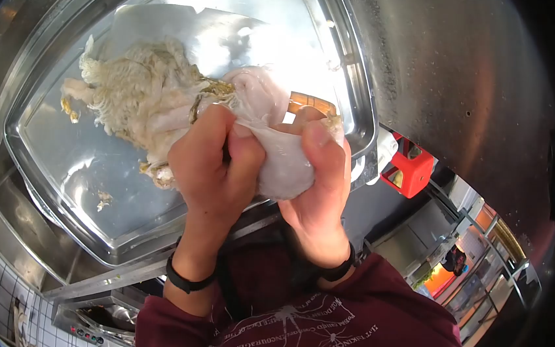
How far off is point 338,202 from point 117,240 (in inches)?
15.88

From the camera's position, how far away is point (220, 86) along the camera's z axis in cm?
20.7

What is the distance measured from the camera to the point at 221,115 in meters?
0.119

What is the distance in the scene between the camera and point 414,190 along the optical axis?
125.5 centimetres

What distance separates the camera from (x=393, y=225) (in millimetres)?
2250

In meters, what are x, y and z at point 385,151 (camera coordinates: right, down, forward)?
(0.639, -0.127, 1.061)

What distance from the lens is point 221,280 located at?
1.181ft

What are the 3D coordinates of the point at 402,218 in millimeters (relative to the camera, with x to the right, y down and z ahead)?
(1655, 575, 2223)

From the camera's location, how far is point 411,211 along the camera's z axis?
2235 mm

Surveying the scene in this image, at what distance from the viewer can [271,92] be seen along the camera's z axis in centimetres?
22.9

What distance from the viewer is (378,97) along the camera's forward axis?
30.7cm

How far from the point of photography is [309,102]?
26.3 cm

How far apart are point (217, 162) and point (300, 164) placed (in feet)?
0.177

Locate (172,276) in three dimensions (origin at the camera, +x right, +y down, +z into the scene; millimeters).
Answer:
(-129, 131, 205)

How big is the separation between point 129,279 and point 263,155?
1.733ft
